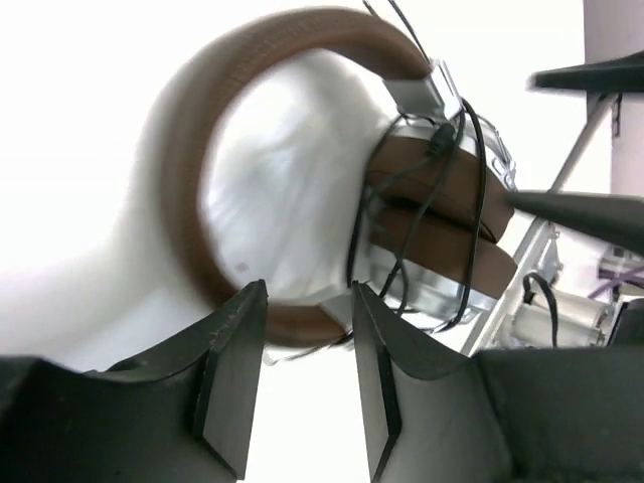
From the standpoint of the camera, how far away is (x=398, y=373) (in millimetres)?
68

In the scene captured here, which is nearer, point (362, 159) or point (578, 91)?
point (578, 91)

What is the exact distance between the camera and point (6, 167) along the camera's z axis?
116 mm

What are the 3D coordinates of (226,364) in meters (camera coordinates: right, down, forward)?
(-0.025, 0.031, 0.099)

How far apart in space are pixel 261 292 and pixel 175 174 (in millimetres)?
51

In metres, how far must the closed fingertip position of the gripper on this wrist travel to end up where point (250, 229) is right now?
0.047

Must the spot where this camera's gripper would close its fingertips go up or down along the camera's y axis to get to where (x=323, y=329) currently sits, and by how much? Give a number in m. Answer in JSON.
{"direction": "down", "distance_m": 0.022}

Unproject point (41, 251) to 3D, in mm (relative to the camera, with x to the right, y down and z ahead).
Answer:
(-92, 3, 126)

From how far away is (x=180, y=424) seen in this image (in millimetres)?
69

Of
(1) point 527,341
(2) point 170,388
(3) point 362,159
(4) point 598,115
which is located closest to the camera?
(2) point 170,388

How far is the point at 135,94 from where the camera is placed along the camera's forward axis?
13.5cm

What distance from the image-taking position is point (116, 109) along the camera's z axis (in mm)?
132

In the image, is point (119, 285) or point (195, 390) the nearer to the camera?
point (195, 390)

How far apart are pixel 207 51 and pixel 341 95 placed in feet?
0.240

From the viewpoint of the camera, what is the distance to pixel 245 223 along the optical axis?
177 mm

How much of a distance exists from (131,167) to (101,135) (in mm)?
14

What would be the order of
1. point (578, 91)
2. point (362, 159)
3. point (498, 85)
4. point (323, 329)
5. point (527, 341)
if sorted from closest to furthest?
1. point (578, 91)
2. point (323, 329)
3. point (362, 159)
4. point (498, 85)
5. point (527, 341)

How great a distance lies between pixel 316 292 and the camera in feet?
0.717

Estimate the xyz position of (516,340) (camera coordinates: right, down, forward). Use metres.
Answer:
(0.198, 0.103, 0.407)

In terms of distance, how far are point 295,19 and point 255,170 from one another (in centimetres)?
6.5

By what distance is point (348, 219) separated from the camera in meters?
0.223

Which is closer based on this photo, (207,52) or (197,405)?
(197,405)

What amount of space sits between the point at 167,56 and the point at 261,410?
0.172 metres

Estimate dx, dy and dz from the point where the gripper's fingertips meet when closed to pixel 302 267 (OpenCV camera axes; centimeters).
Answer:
(-0.5, -0.5, 5.8)

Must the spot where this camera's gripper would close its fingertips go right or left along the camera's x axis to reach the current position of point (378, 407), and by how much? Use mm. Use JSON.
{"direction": "right", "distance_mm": 19}

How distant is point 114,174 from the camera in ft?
0.446

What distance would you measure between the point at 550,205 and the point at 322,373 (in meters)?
0.160
